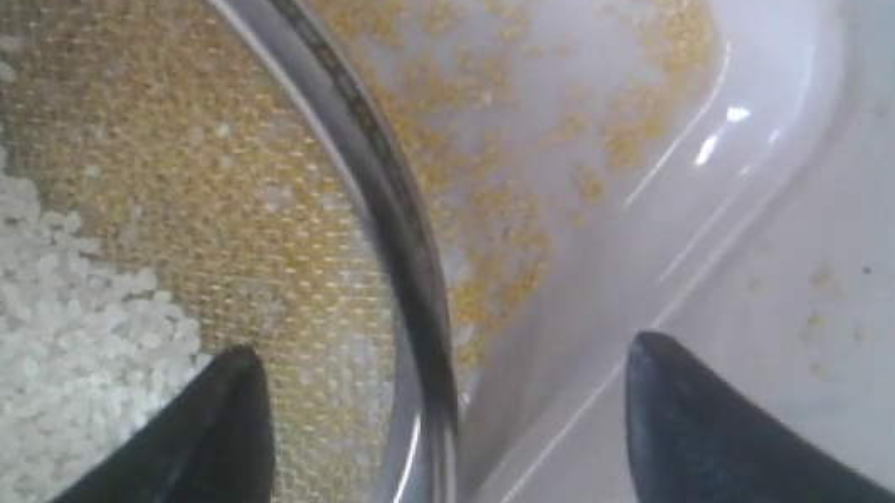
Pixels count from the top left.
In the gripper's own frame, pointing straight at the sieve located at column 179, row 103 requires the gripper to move up.
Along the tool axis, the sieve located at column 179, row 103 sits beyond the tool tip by 5.0 centimeters.
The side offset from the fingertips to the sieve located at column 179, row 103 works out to 4.7 centimeters left.
